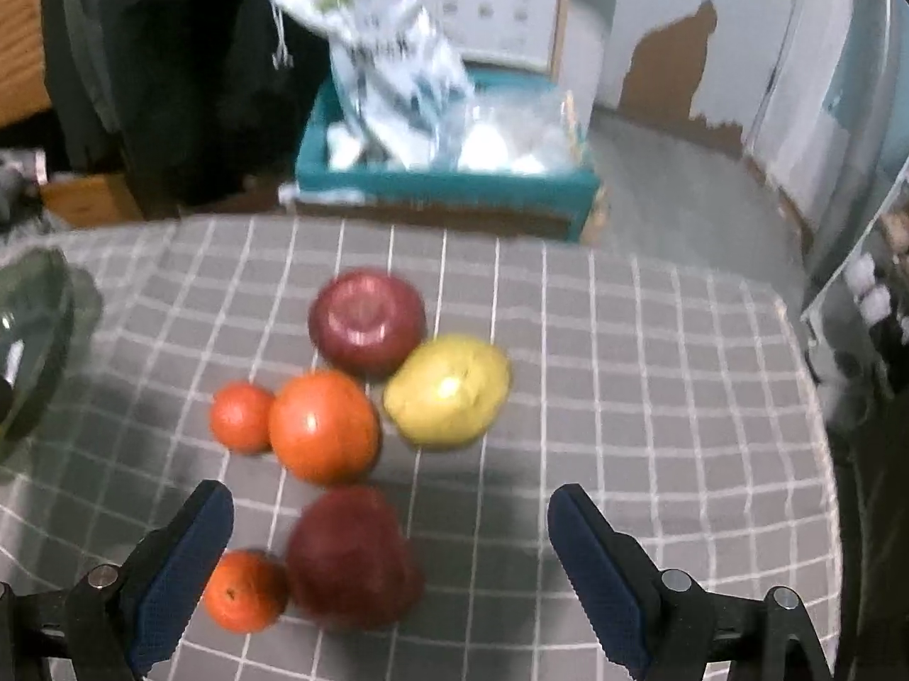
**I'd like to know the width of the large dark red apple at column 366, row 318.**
The large dark red apple at column 366, row 318: about 0.064 m.

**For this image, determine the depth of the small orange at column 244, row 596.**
0.186 m, roughly.

